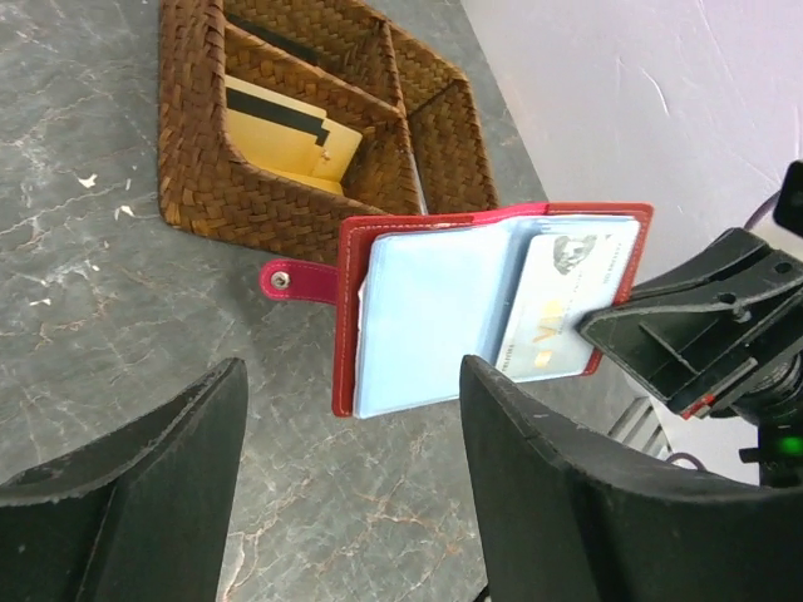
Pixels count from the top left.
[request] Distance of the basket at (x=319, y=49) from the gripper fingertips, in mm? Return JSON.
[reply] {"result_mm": 380}
